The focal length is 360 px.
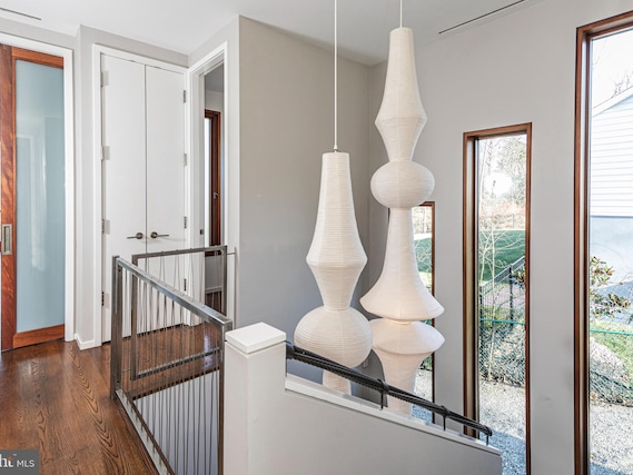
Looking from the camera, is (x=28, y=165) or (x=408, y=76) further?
(x=28, y=165)

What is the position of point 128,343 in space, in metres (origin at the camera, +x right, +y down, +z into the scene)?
(-1.62, 0.91, 3.14)

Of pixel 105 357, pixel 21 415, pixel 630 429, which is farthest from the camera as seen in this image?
pixel 105 357

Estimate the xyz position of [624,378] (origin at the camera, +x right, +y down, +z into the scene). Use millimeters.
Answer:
(2067, 948, 2434)

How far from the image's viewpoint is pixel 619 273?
8.03 feet

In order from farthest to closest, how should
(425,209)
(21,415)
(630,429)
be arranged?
(425,209) → (630,429) → (21,415)

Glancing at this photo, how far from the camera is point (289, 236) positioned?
3267 millimetres

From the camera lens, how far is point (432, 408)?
6.60 ft

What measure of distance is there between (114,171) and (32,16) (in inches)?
50.2

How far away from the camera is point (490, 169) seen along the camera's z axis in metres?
3.02

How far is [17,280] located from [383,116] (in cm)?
322

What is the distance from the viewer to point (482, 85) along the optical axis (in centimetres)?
300

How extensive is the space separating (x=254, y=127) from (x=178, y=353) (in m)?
1.93

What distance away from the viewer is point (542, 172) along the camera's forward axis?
2.67 m

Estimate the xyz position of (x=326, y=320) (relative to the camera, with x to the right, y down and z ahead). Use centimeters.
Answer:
(6, 50, 218)

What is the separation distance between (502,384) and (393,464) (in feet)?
6.02

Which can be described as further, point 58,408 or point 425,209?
point 425,209

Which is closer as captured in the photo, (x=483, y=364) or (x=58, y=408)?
(x=58, y=408)

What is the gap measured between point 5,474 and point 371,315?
2.97 m

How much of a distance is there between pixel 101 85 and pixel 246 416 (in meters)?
3.20

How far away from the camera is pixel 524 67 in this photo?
2743mm

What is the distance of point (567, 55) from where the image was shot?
2515mm

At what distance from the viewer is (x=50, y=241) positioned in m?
3.20
